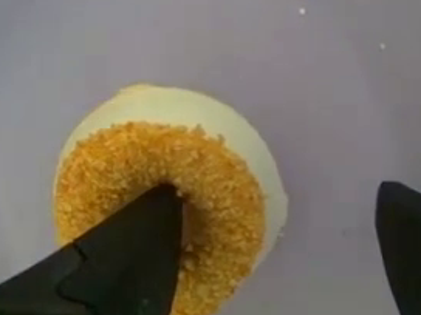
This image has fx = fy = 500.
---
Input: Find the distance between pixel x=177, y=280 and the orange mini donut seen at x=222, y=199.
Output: 2.1 centimetres
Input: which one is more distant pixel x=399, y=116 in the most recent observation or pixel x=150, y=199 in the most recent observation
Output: Pixel x=399, y=116 in the most recent observation
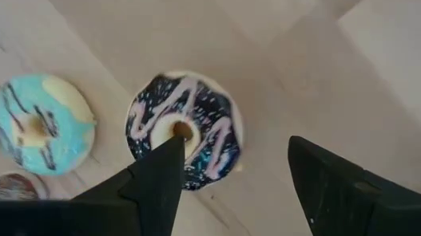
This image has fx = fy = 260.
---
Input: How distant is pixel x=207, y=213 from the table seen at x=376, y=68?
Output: 15.6 centimetres
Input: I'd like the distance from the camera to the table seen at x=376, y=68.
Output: 14.9 centimetres
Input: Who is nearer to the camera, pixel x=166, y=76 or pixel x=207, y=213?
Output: Pixel x=166, y=76
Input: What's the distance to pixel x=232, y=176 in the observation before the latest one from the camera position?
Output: 10.0 centimetres
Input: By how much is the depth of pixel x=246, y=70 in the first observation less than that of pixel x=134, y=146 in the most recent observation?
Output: 3.5 centimetres
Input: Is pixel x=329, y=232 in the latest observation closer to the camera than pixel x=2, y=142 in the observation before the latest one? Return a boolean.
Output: True
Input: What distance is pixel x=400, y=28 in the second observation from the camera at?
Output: 14.0 centimetres
